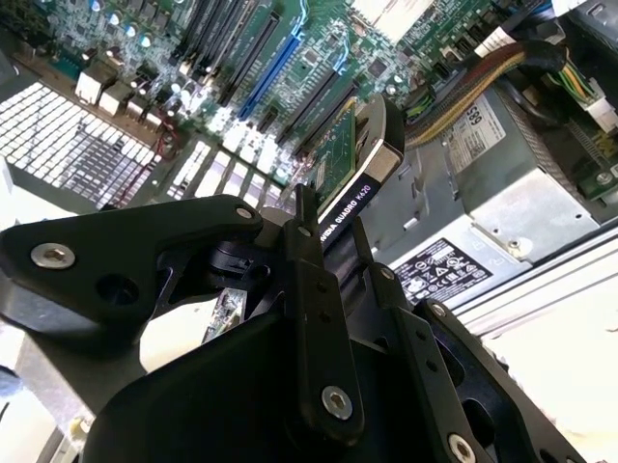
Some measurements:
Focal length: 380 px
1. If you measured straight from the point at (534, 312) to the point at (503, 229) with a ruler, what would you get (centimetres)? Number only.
39
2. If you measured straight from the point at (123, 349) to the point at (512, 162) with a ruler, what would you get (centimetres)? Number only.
22
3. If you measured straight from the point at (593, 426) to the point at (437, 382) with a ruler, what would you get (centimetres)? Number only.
137
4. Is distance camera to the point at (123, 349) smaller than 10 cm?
Yes
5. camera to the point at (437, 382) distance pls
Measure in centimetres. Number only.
8
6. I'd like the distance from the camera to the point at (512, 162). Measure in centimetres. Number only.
21
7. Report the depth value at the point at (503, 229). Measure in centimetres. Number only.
23
